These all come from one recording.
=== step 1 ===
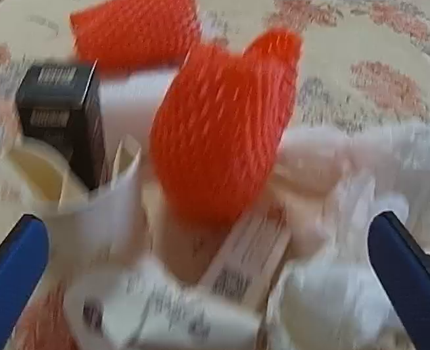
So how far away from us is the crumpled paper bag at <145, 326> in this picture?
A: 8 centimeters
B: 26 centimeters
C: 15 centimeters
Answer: C: 15 centimeters
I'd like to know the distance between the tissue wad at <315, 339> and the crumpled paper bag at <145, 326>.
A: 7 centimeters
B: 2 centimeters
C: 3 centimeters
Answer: A: 7 centimeters
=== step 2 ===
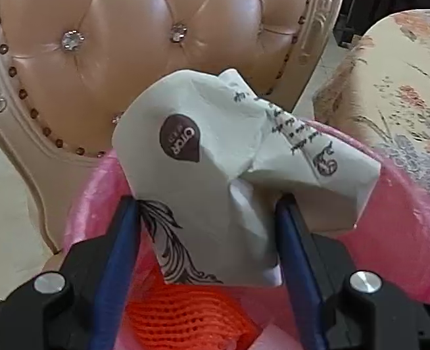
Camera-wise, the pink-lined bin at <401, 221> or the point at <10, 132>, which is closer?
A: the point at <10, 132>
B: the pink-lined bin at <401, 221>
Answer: B: the pink-lined bin at <401, 221>
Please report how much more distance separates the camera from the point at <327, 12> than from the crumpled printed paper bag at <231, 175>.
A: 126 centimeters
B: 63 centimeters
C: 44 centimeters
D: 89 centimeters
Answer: C: 44 centimeters
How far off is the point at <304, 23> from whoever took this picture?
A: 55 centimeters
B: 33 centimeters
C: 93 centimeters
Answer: A: 55 centimeters
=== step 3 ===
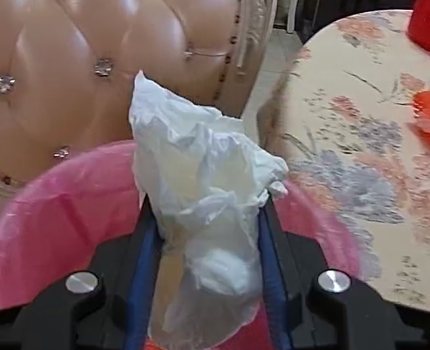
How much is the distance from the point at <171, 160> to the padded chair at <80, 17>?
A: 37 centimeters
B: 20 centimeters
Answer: A: 37 centimeters
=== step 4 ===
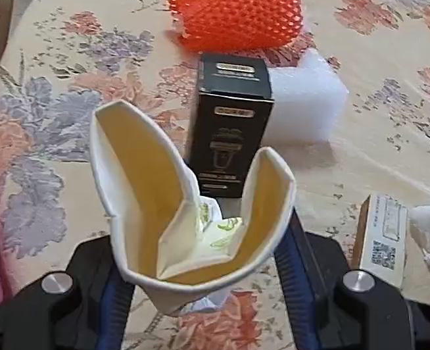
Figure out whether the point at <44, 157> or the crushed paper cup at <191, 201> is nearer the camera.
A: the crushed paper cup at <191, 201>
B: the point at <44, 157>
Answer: A: the crushed paper cup at <191, 201>
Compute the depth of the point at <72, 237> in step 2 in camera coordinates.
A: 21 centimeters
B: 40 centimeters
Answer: A: 21 centimeters
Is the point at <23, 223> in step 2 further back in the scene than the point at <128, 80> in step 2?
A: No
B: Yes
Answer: B: Yes
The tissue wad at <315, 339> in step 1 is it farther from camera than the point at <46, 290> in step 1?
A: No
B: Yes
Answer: A: No
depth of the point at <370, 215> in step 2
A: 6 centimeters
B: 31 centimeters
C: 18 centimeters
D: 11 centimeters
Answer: B: 31 centimeters
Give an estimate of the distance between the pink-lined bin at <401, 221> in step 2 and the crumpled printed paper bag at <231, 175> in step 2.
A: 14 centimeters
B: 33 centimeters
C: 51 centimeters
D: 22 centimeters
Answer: D: 22 centimeters
